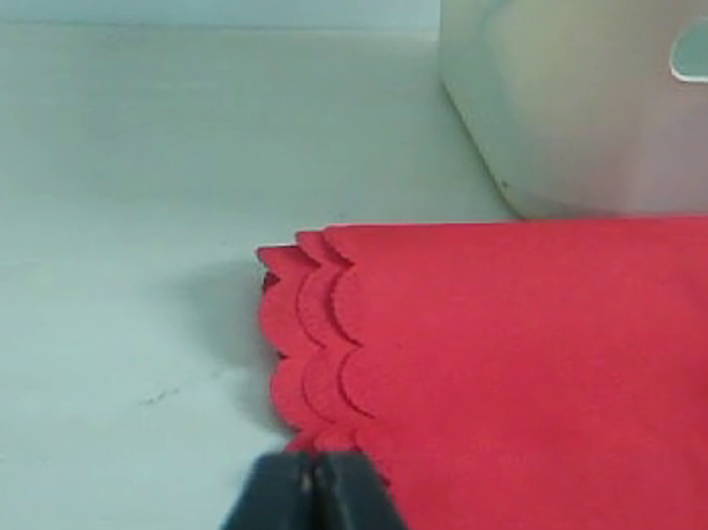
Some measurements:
### So which is further, the spot at pixel (163, 498) or the bin at (619, 102)? Answer in JSON.
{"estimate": "bin at (619, 102)"}

### please estimate depth for the cloth at (642, 427)
(Unit: mm) Answer in JSON.
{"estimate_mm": 376}

### Is the spot at pixel (114, 281) nearer the camera than the spot at pixel (130, 90), or is it the reverse? Answer in JSON.
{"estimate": "spot at pixel (114, 281)"}

### I need to know which of the spot at pixel (439, 490) and the spot at pixel (579, 197) is farther from the camera. Answer in JSON.
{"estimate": "spot at pixel (579, 197)"}

### Does the camera see the spot at pixel (475, 334) at a greater distance than the spot at pixel (100, 41)? Answer in JSON.
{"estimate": false}

